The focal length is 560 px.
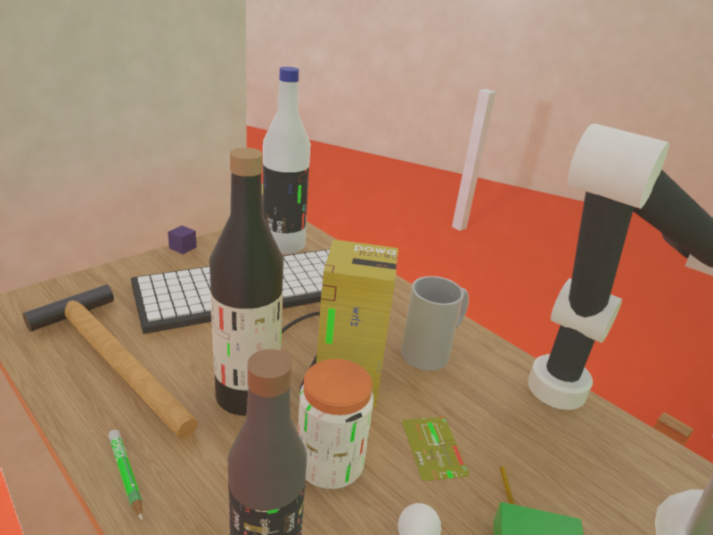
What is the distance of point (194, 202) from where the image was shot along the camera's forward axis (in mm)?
1153

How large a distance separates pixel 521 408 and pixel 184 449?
40.1 centimetres

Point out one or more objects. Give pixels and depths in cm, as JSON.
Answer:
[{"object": "jar", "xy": [335, 421], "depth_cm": 51.8}, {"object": "block", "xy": [182, 239], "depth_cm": 92.3}, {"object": "card", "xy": [434, 448], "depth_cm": 62.8}, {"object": "bottle", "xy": [267, 455], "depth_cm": 39.8}]

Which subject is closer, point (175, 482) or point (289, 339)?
point (175, 482)

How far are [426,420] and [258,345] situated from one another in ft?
0.73

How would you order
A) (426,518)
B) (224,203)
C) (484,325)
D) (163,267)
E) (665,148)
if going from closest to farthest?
(665,148), (426,518), (163,267), (224,203), (484,325)

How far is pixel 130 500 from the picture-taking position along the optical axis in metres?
0.53

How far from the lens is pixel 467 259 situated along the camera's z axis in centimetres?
290.5

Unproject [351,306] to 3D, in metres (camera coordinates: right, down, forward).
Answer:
(-0.005, 0.042, 0.606)

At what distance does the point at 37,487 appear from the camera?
1.19 meters

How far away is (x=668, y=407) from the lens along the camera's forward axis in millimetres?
2076

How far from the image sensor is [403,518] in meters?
0.52

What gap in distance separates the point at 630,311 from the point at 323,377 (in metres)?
2.46

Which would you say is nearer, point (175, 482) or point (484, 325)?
point (175, 482)

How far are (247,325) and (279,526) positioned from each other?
21.1cm

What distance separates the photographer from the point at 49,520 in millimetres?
1248

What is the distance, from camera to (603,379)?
7.157 ft

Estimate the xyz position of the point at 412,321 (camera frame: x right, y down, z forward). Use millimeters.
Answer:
(72, 69, 723)
